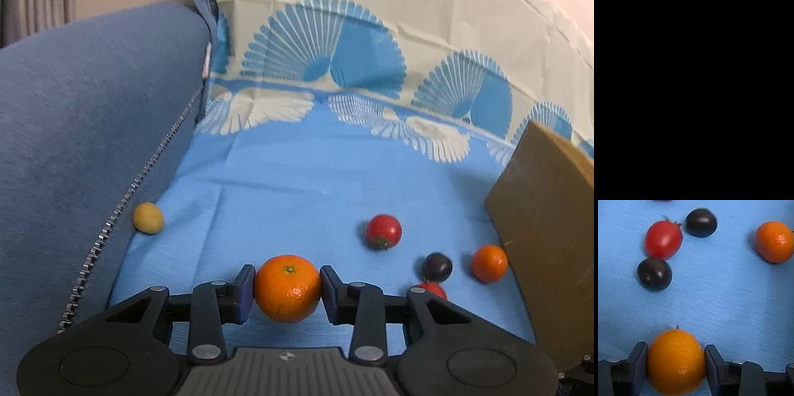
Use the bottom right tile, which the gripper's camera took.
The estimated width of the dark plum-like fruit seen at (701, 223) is 3.0 cm.
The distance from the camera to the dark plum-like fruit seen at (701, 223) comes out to 22.9 cm.
